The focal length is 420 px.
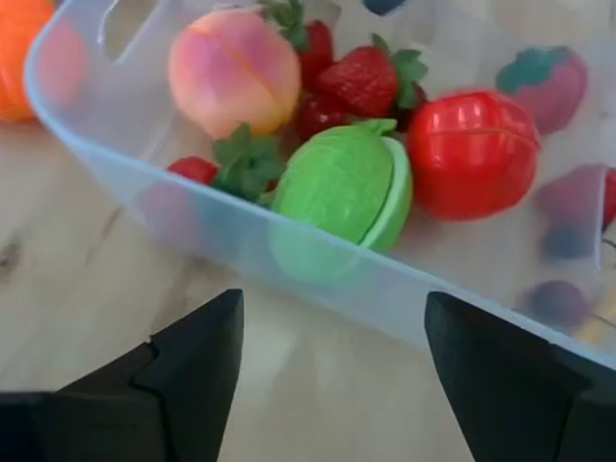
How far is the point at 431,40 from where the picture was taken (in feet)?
0.84

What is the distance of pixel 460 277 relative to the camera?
204 mm

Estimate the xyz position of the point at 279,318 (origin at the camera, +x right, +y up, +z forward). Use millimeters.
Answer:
(-12, -37, 175)

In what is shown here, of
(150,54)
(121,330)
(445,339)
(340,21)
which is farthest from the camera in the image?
(340,21)

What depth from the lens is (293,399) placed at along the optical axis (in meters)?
0.17

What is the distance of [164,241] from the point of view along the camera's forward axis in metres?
0.17

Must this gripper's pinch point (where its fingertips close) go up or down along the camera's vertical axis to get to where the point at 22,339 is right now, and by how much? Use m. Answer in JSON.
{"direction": "down", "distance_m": 0.020}

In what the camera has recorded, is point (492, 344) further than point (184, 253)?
No

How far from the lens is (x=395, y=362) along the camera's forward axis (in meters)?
0.18

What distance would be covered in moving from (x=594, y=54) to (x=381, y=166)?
0.24 metres

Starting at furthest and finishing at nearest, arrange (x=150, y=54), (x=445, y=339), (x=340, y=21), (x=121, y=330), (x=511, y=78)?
(x=340, y=21) > (x=511, y=78) > (x=150, y=54) > (x=121, y=330) > (x=445, y=339)

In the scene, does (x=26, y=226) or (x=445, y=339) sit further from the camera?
(x=26, y=226)

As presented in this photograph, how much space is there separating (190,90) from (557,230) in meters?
0.20

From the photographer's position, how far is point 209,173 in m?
0.16

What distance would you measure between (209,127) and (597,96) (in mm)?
257

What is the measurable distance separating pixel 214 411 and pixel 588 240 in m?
0.21

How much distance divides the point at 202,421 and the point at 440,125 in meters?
0.13

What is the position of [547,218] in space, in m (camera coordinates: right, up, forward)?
(0.131, 0.007, 0.230)

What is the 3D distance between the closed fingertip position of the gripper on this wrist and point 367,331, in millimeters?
80

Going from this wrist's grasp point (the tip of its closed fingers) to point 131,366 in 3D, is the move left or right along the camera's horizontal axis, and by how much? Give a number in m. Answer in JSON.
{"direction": "left", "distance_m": 0.036}

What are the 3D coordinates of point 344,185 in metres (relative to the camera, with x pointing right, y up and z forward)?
(0.013, 0.016, 0.149)

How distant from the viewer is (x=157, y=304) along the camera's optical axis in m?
0.17

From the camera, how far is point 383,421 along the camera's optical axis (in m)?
0.17

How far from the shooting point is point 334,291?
0.544 ft

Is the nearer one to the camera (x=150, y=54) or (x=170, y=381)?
(x=170, y=381)

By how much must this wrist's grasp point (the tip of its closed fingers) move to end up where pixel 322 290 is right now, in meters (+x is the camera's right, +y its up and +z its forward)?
(-0.002, -0.004, 0.060)

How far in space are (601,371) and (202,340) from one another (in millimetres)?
66
